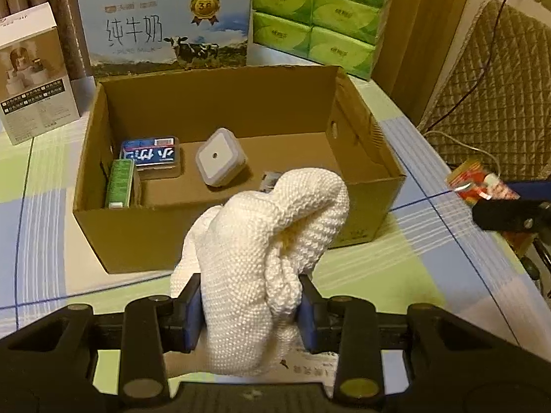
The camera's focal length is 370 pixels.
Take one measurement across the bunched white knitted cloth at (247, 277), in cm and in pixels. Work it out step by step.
Physical size ≈ 8.2 cm
Edges: (213, 372), (287, 171)
Apparent size = √((287 - 213)² + (372 - 171)²) = 214 px
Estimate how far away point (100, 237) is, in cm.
34.5
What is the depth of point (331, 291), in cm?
41.8
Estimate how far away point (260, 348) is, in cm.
12.3
